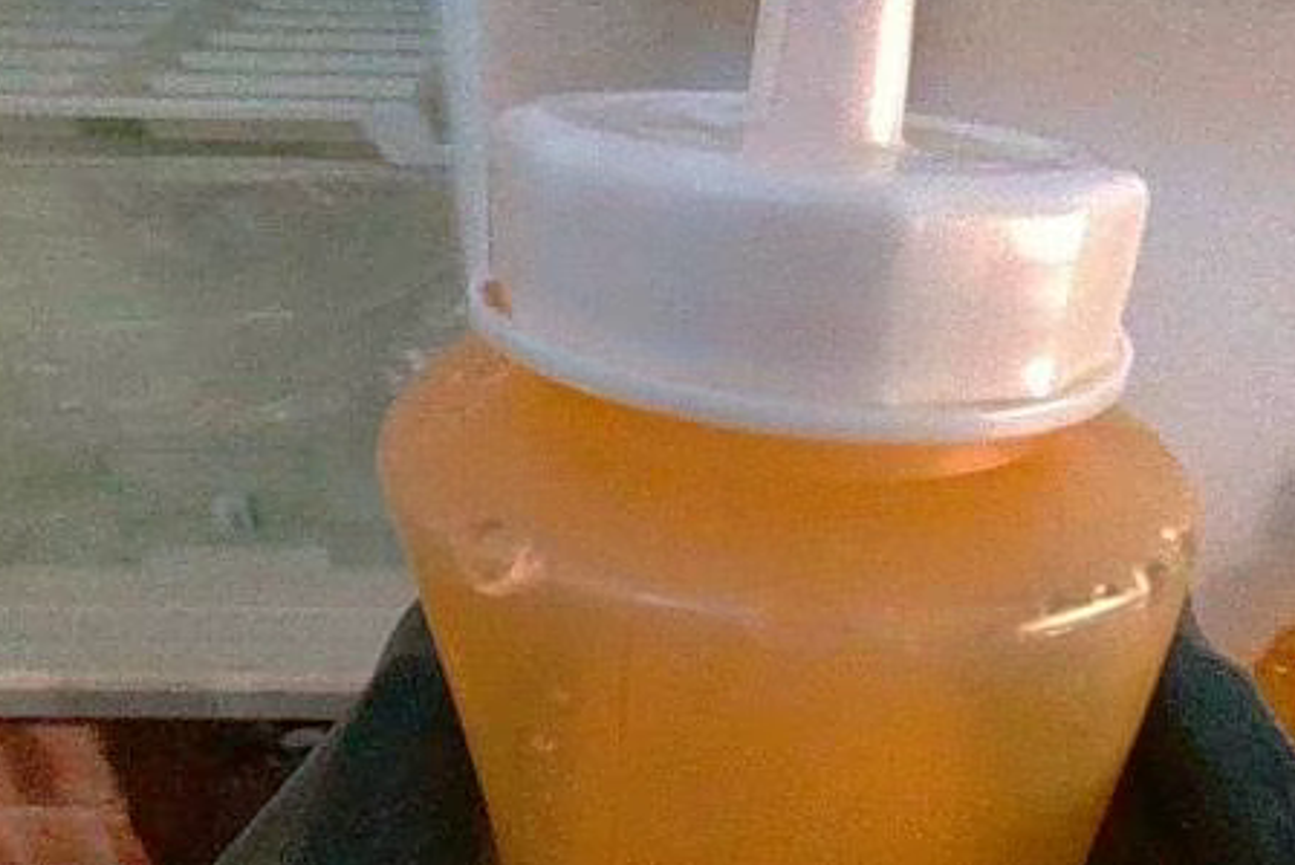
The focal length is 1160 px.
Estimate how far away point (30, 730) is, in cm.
60.8
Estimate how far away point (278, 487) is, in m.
0.608
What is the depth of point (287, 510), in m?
0.616
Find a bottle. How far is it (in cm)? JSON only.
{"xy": [796, 539], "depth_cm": 5.7}
